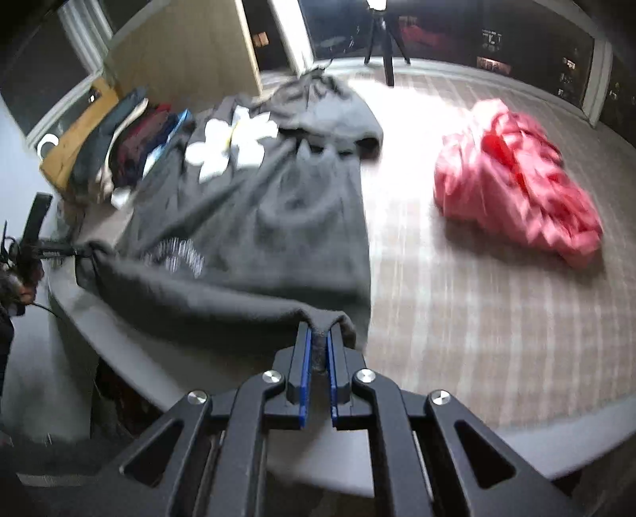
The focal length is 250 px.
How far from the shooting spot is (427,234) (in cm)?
23.7

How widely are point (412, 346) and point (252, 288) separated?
0.477 feet

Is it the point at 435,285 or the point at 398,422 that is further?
the point at 435,285

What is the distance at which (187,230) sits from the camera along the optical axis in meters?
0.249

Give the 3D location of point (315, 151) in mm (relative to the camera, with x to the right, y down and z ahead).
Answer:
(-3, -144, 285)

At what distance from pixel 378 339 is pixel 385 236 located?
0.344ft

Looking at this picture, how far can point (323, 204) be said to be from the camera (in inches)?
8.91

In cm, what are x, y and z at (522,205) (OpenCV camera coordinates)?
(21.0, -6.2, 18.0)

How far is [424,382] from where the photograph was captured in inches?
6.97

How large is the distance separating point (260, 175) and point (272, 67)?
52.1 centimetres

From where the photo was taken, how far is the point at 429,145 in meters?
0.291

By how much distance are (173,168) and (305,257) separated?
0.290 meters

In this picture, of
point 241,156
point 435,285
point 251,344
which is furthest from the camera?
point 241,156

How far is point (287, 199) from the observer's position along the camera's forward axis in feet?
0.790

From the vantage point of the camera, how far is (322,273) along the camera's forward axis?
192 millimetres

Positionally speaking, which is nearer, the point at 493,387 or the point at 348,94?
the point at 493,387

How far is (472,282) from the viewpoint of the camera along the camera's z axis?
20.4cm
